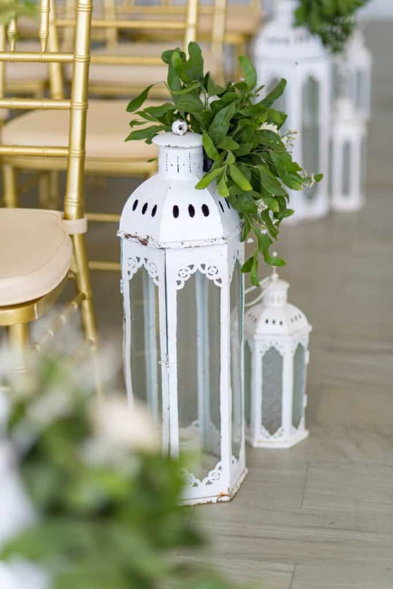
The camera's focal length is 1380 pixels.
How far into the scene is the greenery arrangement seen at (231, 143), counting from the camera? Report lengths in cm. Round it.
Its depth is about 228 centimeters.
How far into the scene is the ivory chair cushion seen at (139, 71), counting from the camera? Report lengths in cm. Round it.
Its depth is about 359 centimeters.
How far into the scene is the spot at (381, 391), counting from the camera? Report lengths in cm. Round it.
Its depth is about 297 centimeters.
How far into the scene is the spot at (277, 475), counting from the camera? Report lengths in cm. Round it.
Its depth is about 262 centimeters.
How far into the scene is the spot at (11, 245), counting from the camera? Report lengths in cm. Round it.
Its depth is about 239 centimeters.
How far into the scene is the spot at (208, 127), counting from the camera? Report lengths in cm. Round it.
Its depth is about 233 centimeters.
